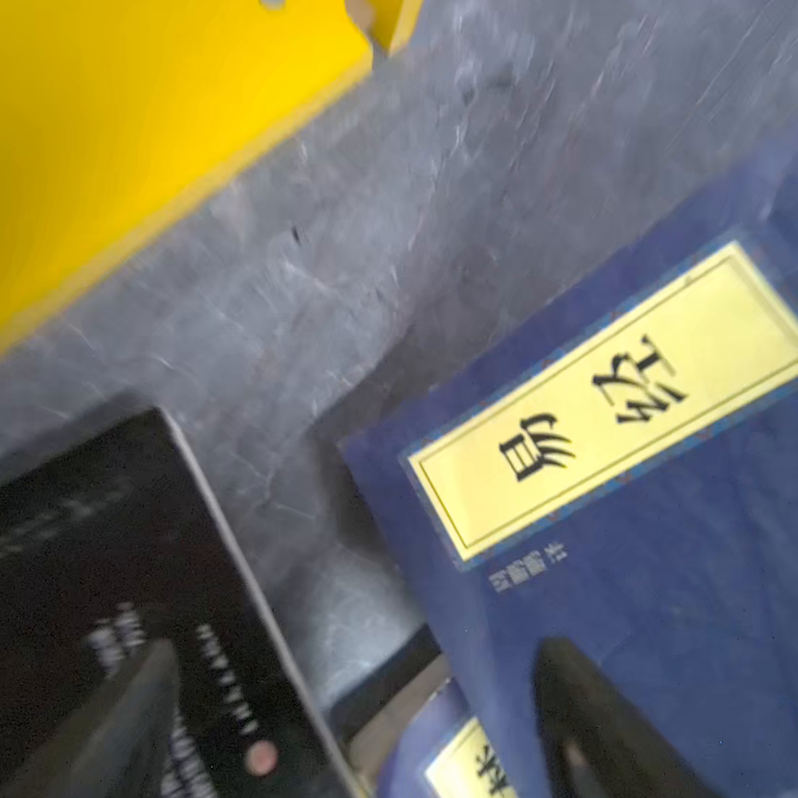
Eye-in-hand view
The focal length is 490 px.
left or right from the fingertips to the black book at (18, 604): left
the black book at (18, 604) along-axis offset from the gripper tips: 25mm
